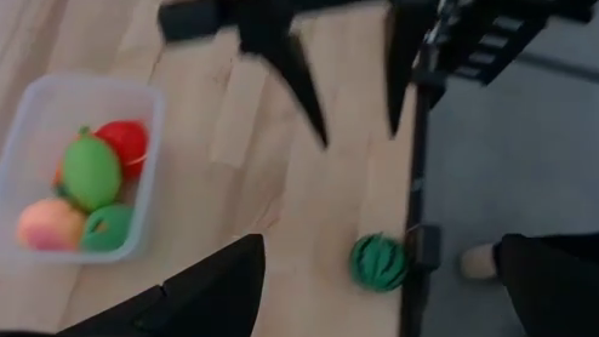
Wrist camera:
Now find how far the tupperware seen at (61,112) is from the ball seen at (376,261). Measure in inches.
Straight-line distance, the ball seen at (376,261) to the tupperware seen at (61,112): 14 inches.
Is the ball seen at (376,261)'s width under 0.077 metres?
yes
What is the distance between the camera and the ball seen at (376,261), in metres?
Along the camera's viewing axis, the ball seen at (376,261) is 0.40 metres out.
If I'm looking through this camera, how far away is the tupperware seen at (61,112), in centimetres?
Along the camera's viewing axis, the tupperware seen at (61,112) is 40 centimetres out.
